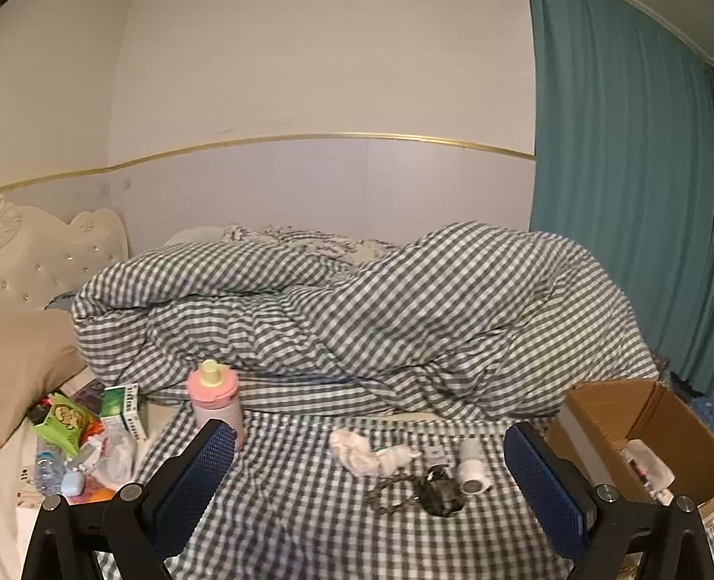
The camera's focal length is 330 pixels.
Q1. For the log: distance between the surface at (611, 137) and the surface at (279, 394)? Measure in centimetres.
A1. 180.2 centimetres

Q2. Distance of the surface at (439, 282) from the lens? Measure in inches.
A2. 20.4 inches

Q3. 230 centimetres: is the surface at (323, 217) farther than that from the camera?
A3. No

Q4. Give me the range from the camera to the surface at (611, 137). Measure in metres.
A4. 1.144 metres

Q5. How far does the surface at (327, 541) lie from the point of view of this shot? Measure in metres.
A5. 0.320 metres

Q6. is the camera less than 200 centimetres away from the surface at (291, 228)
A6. Yes

